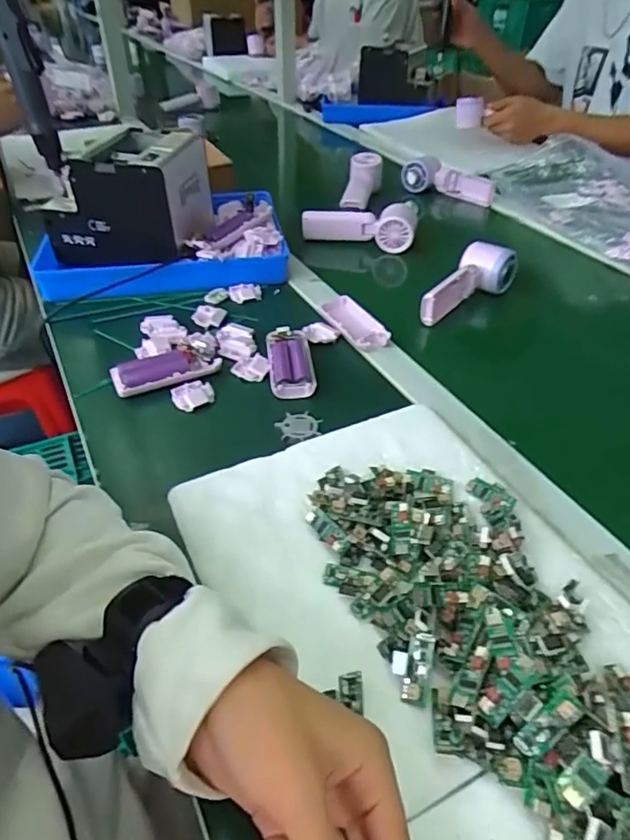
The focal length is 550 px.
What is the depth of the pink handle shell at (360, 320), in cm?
64.3
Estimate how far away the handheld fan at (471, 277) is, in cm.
68.8
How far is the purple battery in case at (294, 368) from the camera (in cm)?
58.4
